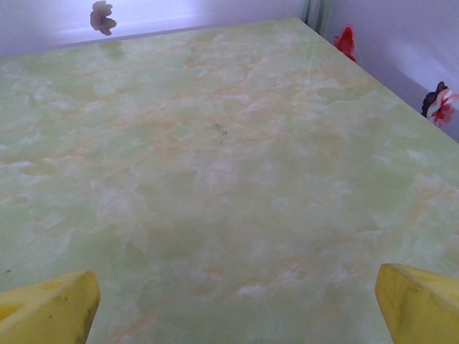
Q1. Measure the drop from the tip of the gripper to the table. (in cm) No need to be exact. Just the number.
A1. 7

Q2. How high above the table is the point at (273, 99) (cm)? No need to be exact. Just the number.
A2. 0

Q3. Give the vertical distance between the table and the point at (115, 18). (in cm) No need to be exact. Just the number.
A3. 2

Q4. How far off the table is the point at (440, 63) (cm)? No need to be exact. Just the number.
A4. 2

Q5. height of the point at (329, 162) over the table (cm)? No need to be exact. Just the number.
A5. 0

